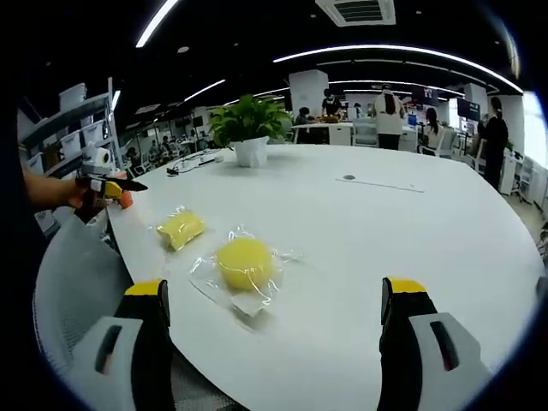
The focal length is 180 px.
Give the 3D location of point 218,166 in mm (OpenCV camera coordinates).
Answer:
(-309, -194, 937)

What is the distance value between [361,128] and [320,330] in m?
3.30

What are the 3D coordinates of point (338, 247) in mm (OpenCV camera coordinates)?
(106, 75, 284)

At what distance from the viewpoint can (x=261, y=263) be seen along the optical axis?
22.5 centimetres

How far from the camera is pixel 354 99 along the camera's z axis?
5.15m

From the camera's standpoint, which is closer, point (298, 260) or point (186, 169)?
point (298, 260)

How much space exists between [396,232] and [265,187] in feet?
1.29

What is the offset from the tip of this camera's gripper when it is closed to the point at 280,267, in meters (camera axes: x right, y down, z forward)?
(-0.004, 0.045, 0.136)

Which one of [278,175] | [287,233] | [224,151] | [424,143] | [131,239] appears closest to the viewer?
[287,233]

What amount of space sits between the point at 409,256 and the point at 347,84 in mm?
6762

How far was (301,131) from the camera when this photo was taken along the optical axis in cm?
361.6

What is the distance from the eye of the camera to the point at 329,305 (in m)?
0.19

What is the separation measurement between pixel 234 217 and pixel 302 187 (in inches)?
8.62

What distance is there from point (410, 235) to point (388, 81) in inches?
260.43

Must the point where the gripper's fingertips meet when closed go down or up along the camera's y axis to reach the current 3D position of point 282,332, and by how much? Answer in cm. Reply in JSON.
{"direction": "down", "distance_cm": 9.4}

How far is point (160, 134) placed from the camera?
507.9cm

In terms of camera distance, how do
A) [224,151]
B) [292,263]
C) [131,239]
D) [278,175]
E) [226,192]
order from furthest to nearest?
[224,151] → [278,175] → [226,192] → [131,239] → [292,263]

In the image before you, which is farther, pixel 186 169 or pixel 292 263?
pixel 186 169

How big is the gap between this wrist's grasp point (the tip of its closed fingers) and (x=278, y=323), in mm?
103

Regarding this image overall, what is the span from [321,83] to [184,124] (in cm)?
486.8

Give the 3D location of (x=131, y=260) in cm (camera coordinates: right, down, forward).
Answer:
(-33.0, 13.4, 29.9)

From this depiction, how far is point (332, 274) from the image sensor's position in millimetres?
235

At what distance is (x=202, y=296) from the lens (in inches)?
8.78

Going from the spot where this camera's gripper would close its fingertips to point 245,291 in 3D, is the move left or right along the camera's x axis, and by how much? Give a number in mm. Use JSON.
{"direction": "left", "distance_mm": 53}

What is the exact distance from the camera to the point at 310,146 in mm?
1082

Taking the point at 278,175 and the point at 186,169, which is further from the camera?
the point at 186,169

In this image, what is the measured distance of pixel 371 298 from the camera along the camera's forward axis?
183 millimetres
